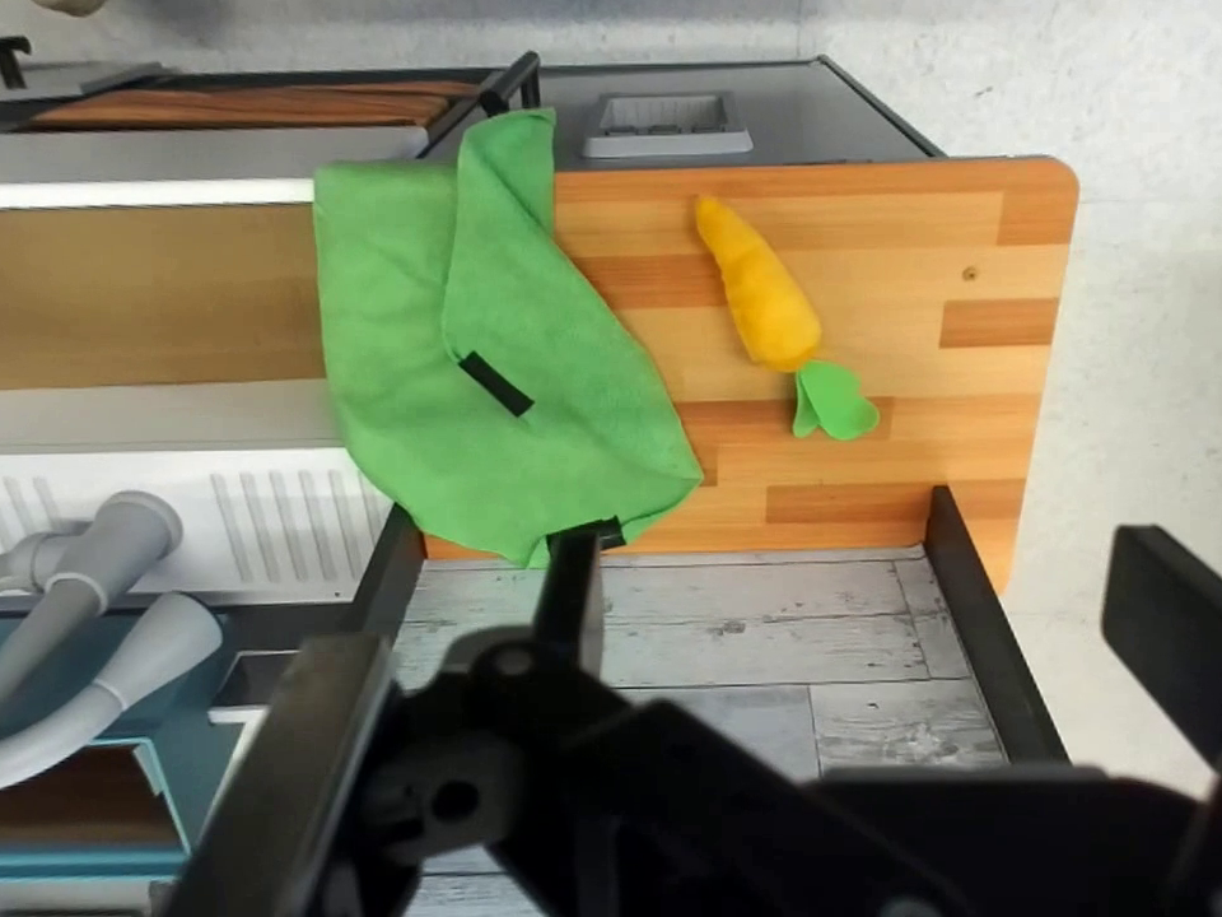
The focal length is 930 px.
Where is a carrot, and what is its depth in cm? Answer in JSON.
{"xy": [764, 301], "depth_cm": 50.8}
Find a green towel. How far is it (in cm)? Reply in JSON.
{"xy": [486, 292], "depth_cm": 51.4}
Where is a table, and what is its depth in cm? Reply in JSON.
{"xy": [978, 432], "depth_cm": 58.2}
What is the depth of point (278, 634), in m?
0.614
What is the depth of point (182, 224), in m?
0.593
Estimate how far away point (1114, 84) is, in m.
1.005
